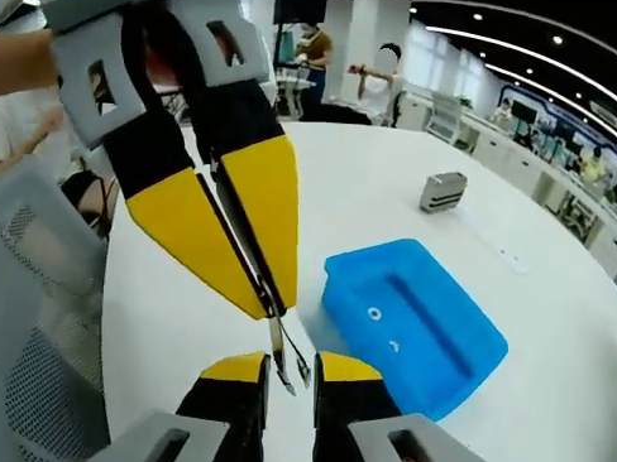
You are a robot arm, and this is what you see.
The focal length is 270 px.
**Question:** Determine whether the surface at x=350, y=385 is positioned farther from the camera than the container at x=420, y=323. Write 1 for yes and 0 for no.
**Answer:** 0

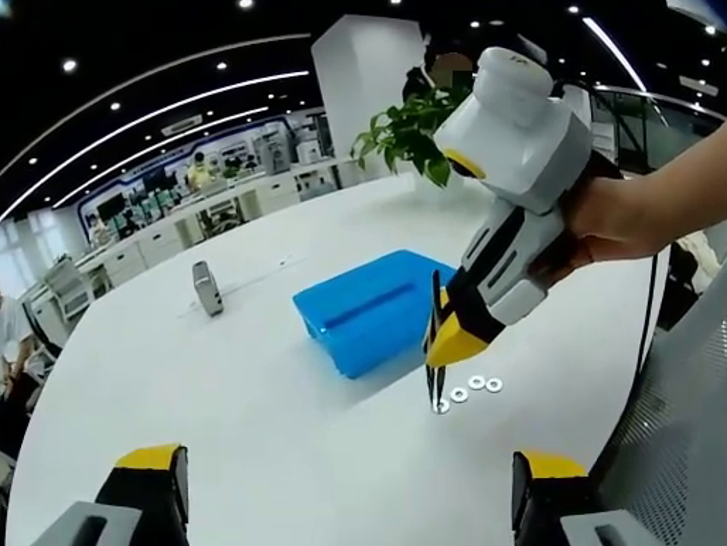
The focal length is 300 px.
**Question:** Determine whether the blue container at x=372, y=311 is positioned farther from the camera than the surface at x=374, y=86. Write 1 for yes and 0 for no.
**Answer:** 0

